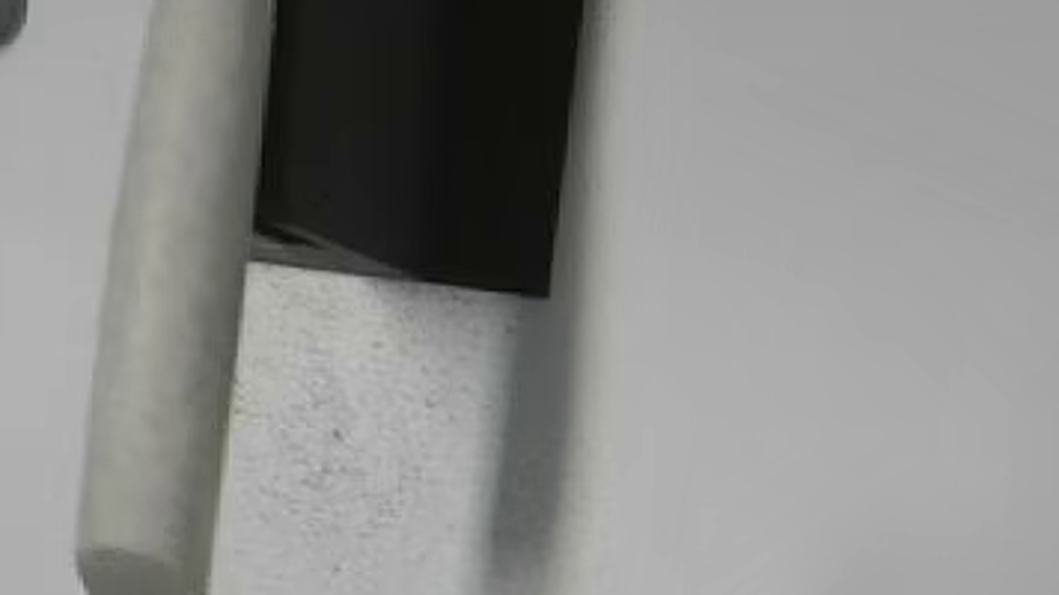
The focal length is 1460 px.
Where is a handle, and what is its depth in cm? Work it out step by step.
Pixel: (165, 245)
Edge pixels: (113, 234), (251, 252)
Apparent size = sqrt((251 - 113)^2 + (252 - 234)^2) = 139 px
Actual size ≈ 2.0 cm
Distance from the camera = focal length * actual size / apparent size = 1460 * 2.0 / 139 = 21.0 cm
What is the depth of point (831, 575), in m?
0.34
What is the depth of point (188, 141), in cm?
21.1
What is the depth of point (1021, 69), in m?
0.33
